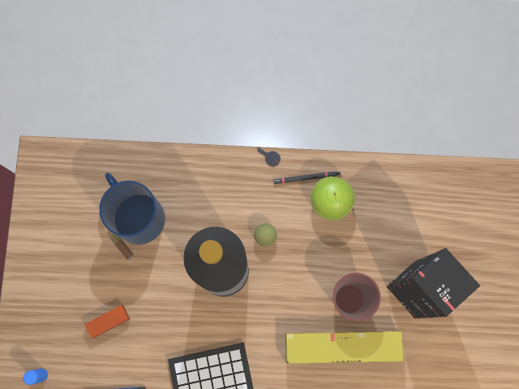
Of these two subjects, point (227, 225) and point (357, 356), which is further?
point (227, 225)

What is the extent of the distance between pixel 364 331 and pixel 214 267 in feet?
1.222

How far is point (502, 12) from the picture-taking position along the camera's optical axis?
2.187 m

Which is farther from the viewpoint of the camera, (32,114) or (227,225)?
(32,114)

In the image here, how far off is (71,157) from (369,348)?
616 millimetres

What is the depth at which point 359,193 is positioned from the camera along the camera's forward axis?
121.2 centimetres

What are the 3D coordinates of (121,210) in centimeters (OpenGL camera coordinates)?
(-24.4, -2.8, -120.3)

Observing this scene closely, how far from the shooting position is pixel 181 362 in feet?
3.740

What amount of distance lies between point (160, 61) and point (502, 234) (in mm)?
1309

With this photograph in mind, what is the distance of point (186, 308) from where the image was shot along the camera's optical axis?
1.174 metres

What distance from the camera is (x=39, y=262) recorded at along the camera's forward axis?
119.0 cm

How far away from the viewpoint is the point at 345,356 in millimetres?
1119

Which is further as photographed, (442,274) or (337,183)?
(337,183)

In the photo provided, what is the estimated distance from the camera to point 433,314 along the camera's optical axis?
1028 millimetres

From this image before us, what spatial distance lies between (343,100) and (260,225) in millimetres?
1056

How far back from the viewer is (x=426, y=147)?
210.2 cm

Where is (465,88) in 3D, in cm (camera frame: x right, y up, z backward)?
(64.6, 33.1, -213.9)
